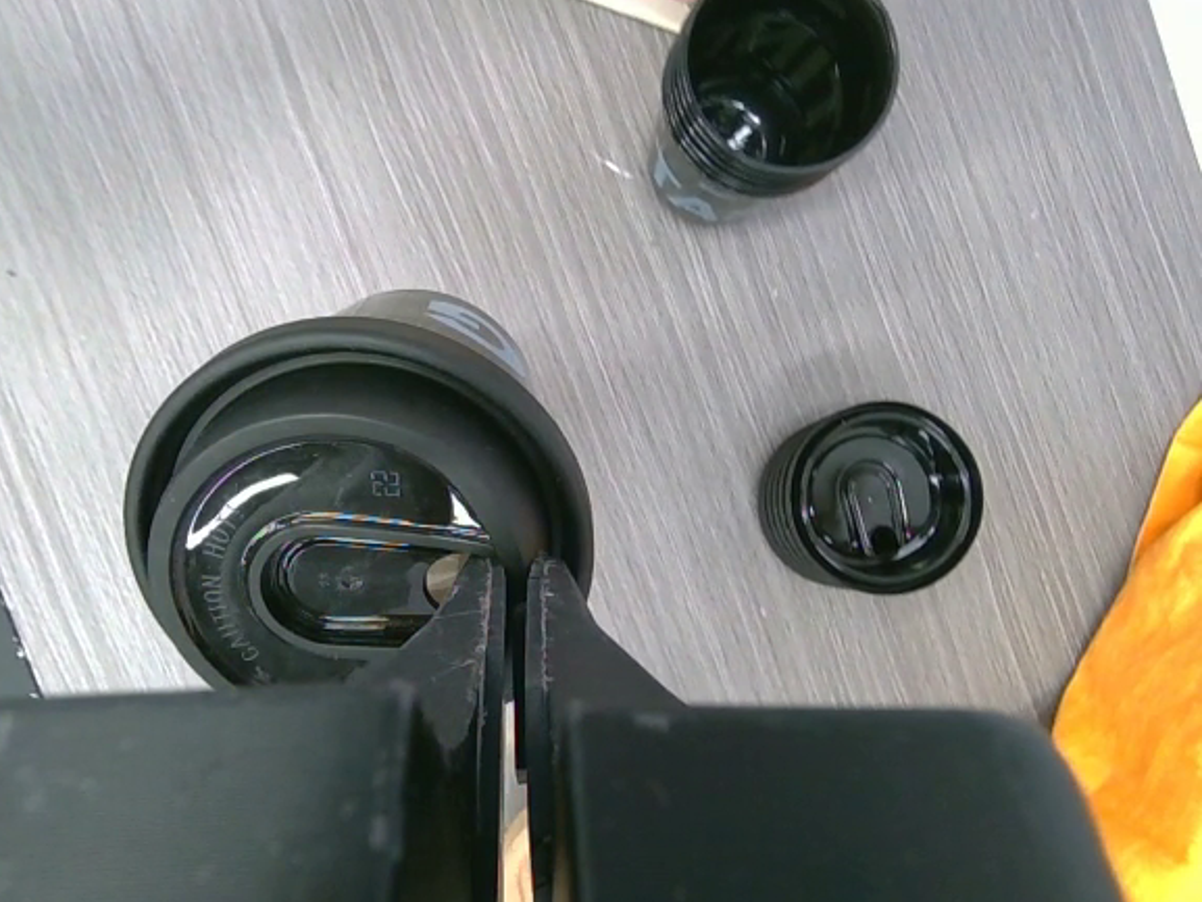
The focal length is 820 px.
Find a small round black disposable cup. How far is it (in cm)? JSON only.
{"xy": [778, 86], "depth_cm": 38.7}
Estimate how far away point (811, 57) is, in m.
0.362
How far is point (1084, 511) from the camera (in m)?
0.465
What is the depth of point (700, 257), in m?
0.443
